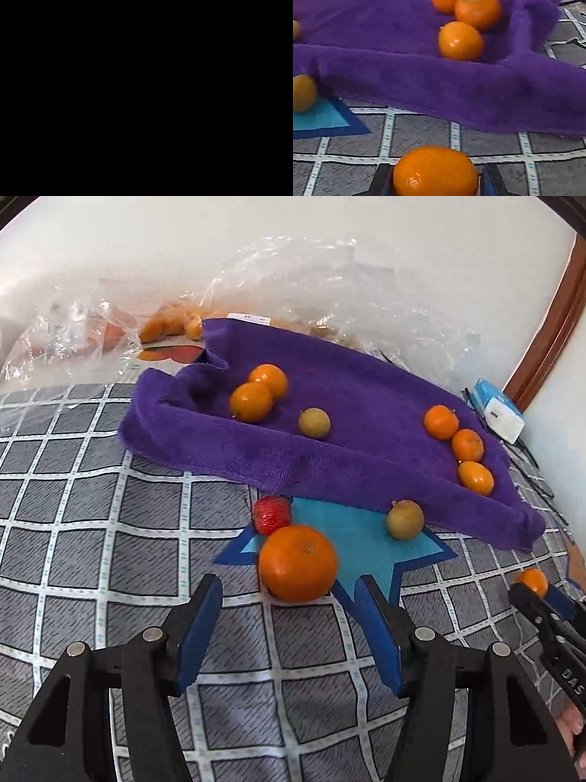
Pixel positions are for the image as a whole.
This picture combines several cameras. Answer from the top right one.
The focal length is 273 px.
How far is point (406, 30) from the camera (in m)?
0.244
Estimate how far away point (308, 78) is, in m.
0.180
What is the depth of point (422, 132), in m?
0.170
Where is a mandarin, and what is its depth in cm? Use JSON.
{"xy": [435, 182], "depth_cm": 10.5}
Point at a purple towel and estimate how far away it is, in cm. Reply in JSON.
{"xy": [388, 67], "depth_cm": 16.8}
